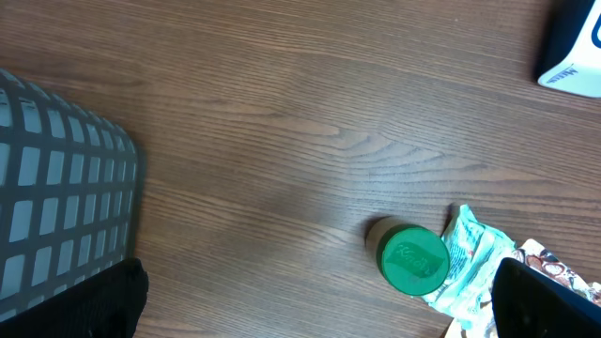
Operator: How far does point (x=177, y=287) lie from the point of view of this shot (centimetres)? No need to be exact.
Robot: 38 cm
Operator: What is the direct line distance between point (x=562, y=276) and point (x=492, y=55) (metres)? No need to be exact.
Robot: 0.28 m
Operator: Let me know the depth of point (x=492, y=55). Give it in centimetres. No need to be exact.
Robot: 38 cm
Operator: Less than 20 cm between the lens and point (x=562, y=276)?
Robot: no
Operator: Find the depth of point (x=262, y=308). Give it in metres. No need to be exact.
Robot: 0.38 m
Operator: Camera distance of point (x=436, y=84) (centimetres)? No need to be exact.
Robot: 38 cm
